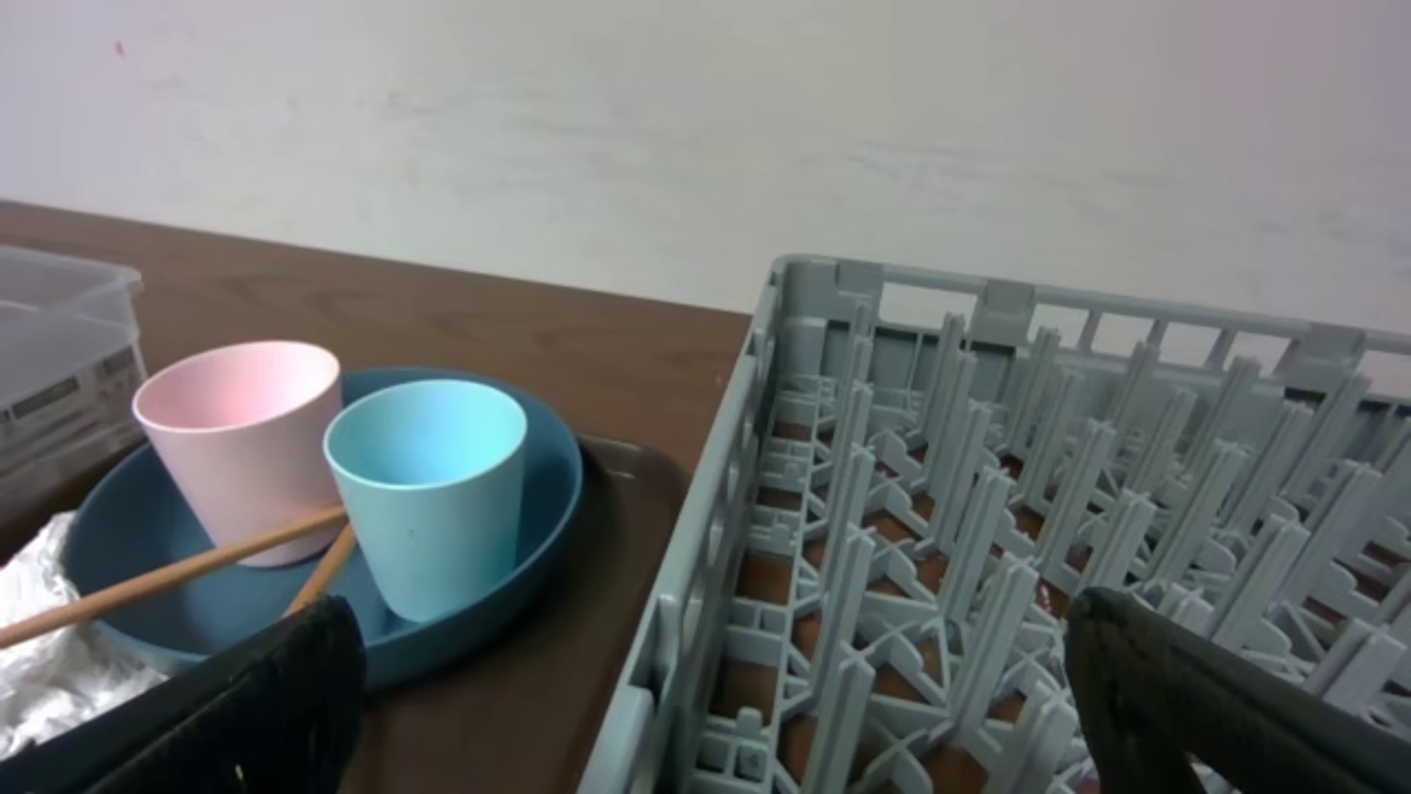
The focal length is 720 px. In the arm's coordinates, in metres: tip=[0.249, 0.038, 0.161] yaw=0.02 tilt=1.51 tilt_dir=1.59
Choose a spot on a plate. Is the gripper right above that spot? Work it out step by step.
Plate: pixel (135, 532)
Spot straight below the gripper: below the picture
Gap right in the picture ≈ -0.234 m
Gap up in the picture ≈ 0.168 m
Picture right, in the arm's axes = (cos(yaw), sin(yaw)) = (cos(0.02), sin(0.02)) = (1.000, 0.020)
Picture up, in the arm's axes = (-sin(yaw), cos(yaw)) = (-0.020, 1.000)
Move = gap right × picture right + gap up × picture up = -0.234 × (1.000, 0.020) + 0.168 × (-0.020, 1.000) = (-0.237, 0.163) m
New position = tip + move = (0.249, 0.038) + (-0.237, 0.163) = (0.012, 0.201) m
Distance to move = √((-0.237)² + 0.163²) = 0.288 m
Lined up (within 0.02 m)? 0.288 ≥ 0.02, so no
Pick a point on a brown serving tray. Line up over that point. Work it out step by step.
Brown serving tray: pixel (488, 728)
Spot straight below the gripper: below the picture
Gap right in the picture ≈ -0.073 m
Gap up in the picture ≈ 0.109 m
Picture right, in the arm's axes = (cos(yaw), sin(yaw)) = (cos(0.02), sin(0.02)) = (1.000, 0.020)
Picture up, in the arm's axes = (-sin(yaw), cos(yaw)) = (-0.020, 1.000)
Move = gap right × picture right + gap up × picture up = -0.073 × (1.000, 0.020) + 0.109 × (-0.020, 1.000) = (-0.075, 0.108) m
New position = tip + move = (0.249, 0.038) + (-0.075, 0.108) = (0.174, 0.146) m
Distance to move = √((-0.075)² + 0.108²) = 0.131 m
Lined up already (within 0.02 m)? 0.131 ≥ 0.02, so no
